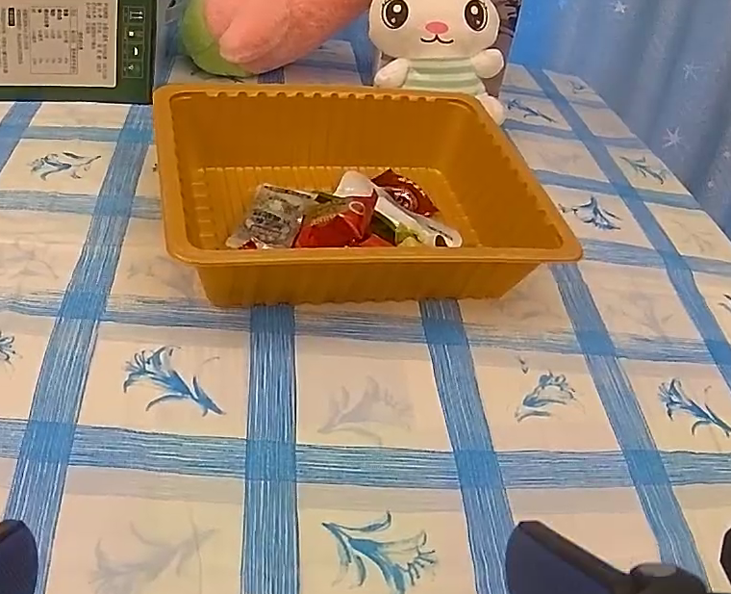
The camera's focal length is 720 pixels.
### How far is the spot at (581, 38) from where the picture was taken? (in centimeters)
92.7cm

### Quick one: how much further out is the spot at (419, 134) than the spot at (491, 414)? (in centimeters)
17.3cm

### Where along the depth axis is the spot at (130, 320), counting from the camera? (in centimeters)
43.0cm

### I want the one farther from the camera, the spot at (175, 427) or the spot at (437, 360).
the spot at (437, 360)

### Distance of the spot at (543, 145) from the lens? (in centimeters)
72.6cm

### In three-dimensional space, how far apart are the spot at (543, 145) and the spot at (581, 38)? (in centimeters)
30.8cm

